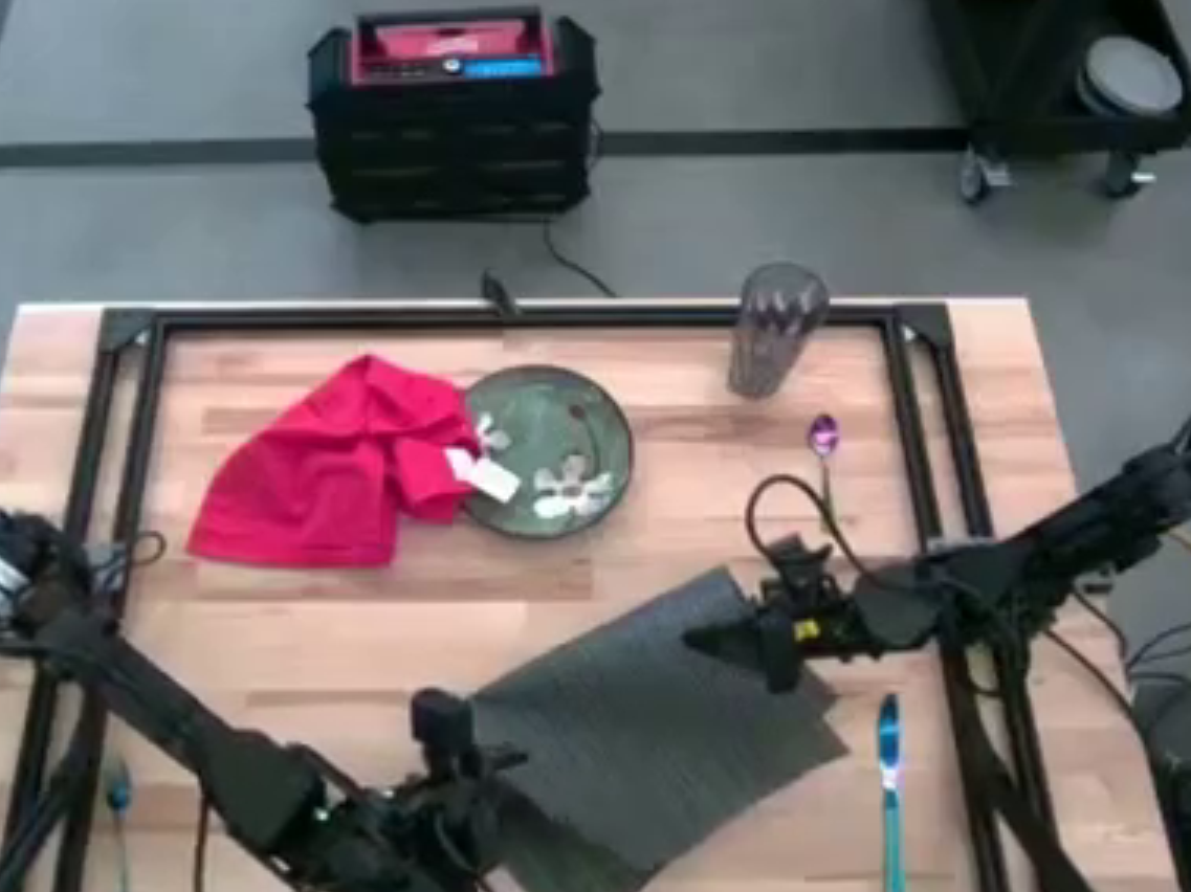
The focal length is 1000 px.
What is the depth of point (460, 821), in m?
0.73
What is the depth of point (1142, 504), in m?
0.73
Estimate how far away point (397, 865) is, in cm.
67.6
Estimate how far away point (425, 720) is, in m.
0.80
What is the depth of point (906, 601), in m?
0.79
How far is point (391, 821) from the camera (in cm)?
75.6
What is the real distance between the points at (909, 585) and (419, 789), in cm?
42.0
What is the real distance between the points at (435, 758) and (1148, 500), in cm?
57.1
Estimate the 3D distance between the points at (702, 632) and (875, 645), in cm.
14.8
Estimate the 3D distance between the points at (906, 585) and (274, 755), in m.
0.50
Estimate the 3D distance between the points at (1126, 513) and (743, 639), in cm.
31.8
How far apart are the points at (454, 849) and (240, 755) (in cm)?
17.7
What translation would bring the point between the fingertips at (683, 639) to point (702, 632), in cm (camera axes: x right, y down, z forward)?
1.5, -0.8, -1.4
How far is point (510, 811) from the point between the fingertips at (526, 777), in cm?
3.3
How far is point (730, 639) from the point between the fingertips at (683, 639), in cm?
4.5
